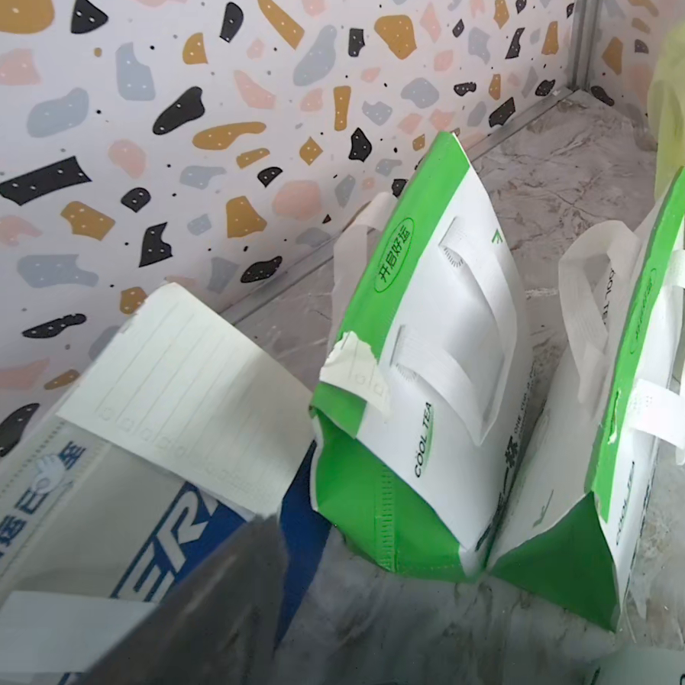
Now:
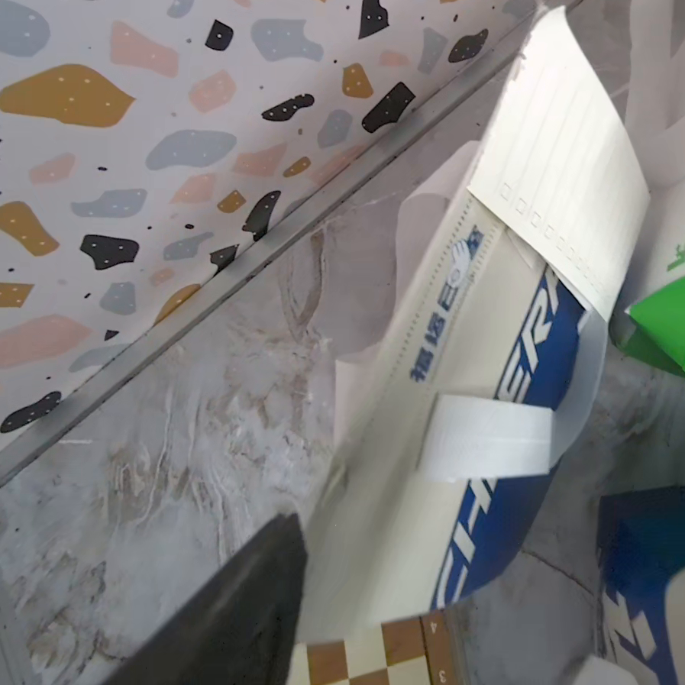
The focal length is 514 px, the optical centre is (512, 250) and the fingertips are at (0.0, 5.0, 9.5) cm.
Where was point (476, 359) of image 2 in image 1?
[77, 558]
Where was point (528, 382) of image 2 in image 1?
[170, 580]
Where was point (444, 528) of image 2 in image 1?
out of view
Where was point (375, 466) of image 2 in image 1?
out of view
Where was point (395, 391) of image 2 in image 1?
out of view
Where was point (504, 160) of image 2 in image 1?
[107, 390]
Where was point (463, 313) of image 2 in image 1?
[54, 516]
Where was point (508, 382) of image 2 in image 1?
[137, 580]
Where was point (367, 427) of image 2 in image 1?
out of view
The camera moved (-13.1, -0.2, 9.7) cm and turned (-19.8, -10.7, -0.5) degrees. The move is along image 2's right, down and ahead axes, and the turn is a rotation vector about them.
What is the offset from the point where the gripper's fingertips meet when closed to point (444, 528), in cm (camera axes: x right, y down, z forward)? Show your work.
In image 1: out of view, so can't triangulate
Depth by eye: about 18.5 cm
Right of the camera: about -2.4 cm
Down from the camera: about 9.3 cm
Offset = (right, down, depth) - fingertips = (-2.4, 9.3, 18.5) - (0.0, 5.0, 9.5) = (-2.4, 4.3, 9.0) cm
If I closed now, would that point be between the fingertips? no
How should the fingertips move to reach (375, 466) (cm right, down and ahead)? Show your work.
In image 1: out of view, so can't triangulate
Depth by eye: about 14.7 cm
Right of the camera: about -3.9 cm
Down from the camera: about 5.8 cm
Offset = (right, down, depth) - fingertips = (-3.9, 5.8, 14.7) - (0.0, 5.0, 9.5) = (-3.9, 0.8, 5.2) cm
If I closed now, would that point be between the fingertips? no
